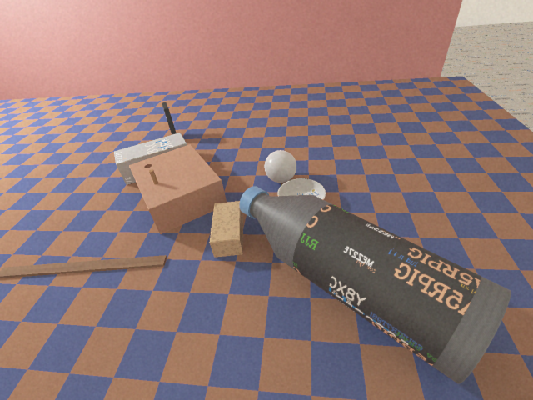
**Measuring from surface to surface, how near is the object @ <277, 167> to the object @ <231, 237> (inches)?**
2 inches

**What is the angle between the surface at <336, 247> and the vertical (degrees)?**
56°

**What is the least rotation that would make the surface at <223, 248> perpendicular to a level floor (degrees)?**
0°

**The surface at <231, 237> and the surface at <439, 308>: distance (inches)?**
7 inches

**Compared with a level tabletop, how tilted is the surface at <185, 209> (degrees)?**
90°

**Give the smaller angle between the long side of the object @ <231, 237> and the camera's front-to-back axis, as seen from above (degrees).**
1°

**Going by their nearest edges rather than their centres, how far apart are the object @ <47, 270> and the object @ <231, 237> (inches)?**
2 inches

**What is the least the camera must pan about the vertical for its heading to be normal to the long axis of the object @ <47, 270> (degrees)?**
1°

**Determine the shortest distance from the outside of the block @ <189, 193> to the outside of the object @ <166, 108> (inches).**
4 inches

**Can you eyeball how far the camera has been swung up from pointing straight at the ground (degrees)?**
50°

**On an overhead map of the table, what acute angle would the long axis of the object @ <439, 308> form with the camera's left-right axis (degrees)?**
44°

